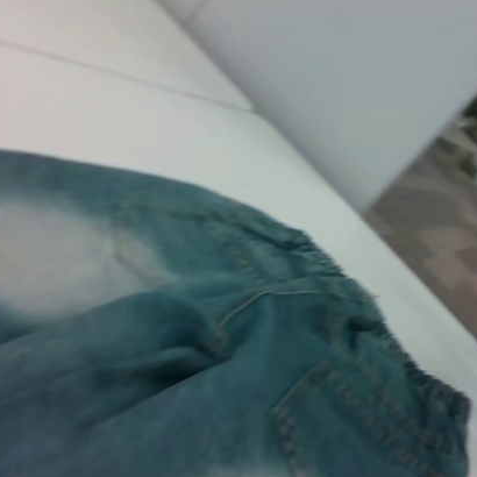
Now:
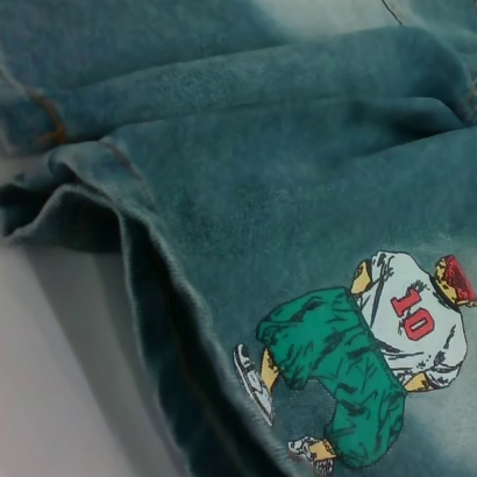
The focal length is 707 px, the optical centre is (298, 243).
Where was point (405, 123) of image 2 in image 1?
[157, 375]
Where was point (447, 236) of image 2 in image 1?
[220, 467]
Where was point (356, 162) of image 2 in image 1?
[104, 425]
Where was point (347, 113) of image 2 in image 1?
[93, 381]
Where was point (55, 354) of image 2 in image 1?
out of view
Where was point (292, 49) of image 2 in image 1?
[20, 341]
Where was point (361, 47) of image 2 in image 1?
[96, 321]
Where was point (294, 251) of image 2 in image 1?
out of view
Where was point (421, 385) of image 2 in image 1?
out of view
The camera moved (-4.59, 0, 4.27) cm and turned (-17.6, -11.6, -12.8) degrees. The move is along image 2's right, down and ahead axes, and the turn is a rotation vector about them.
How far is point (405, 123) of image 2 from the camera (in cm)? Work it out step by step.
In image 1: (157, 375)
Lens distortion: small
Without the rotation = (157, 375) rotated by (17.6, 11.6, 12.8) degrees = (301, 139)
Parallax in x = 301 - 405 = -104 px
Pixels from centre = 301 - 298 = 3 px
Depth = (focal length * move right - pixels from centre * move ahead) / parallax = (707 * (-4.59) - 3 * 4.27) / (-104) = (-3245.13 - 12.81) / (-104) = -3257.94 / (-104) = 31.3 cm
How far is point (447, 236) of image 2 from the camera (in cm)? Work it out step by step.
In image 1: (220, 467)
Lens distortion: small
Without the rotation = (220, 467) rotated by (17.6, 11.6, 12.8) degrees = (342, 237)
Parallax in x = 342 - 447 = -105 px
Pixels from centre = 342 - 298 = 44 px
Depth = (focal length * move right - pixels from centre * move ahead) / parallax = (707 * (-4.59) - 44 * 4.27) / (-105) = (-3245.13 - 187.88) / (-105) = -3433.01 / (-105) = 32.7 cm
